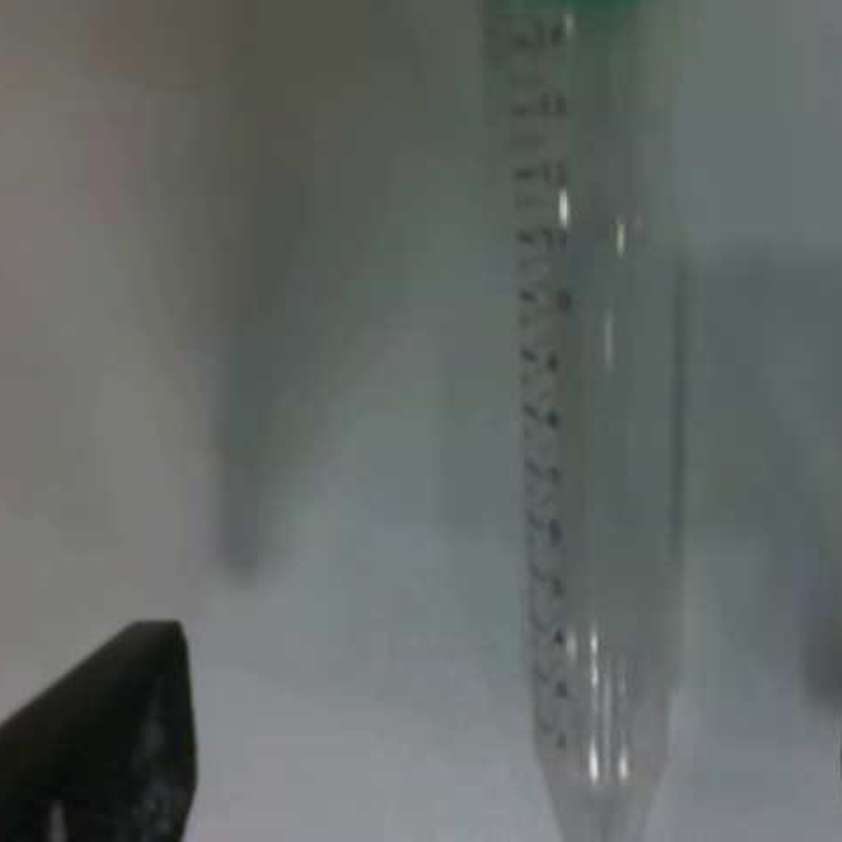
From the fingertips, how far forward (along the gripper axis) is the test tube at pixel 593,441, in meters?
Approximately 0.014 m
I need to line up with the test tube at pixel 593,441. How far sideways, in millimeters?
Right: 11 mm
